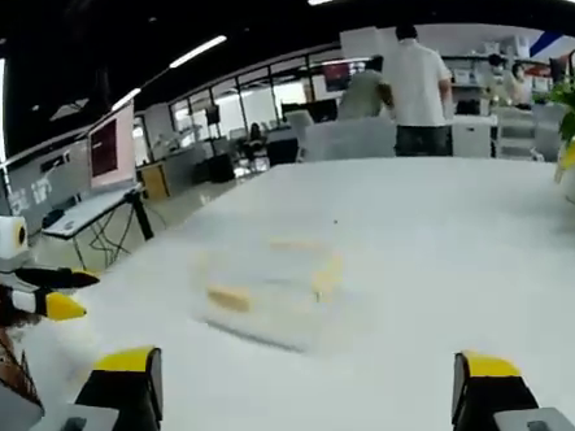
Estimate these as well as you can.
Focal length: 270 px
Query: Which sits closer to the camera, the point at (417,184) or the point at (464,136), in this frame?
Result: That's the point at (417,184).
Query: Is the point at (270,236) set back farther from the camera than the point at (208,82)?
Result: Nope
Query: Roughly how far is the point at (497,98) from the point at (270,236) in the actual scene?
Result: Looks like 465 cm.
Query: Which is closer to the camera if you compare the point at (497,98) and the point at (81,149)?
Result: It's the point at (497,98).
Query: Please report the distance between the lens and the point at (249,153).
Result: Approximately 527 cm.
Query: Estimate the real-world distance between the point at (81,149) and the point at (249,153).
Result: approx 355 cm
